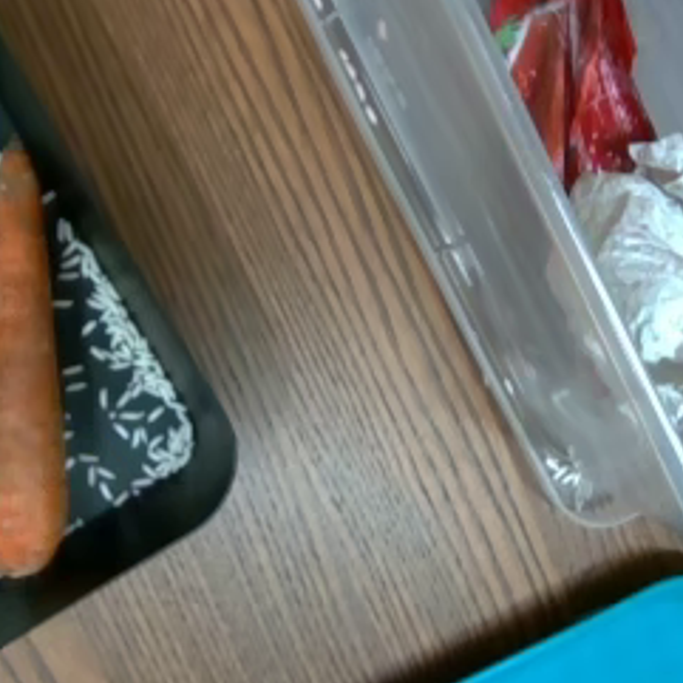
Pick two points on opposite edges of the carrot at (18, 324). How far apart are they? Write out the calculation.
Actual size: about 12.5 cm
Edges: (18, 148), (18, 573)
Size in pixels = 573 - 148 = 425 px
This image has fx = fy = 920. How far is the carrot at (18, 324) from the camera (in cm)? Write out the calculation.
Distance from the camera = focal length * actual size / size in pixels = 920 * 12.5 / 425 = 27.1 cm
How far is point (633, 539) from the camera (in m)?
0.349
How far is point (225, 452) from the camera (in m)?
0.304
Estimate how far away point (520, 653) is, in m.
0.342
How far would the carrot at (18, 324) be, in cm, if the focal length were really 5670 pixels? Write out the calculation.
Distance from the camera = focal length * actual size / size in pixels = 5670 * 12.5 / 425 = 166.8 cm
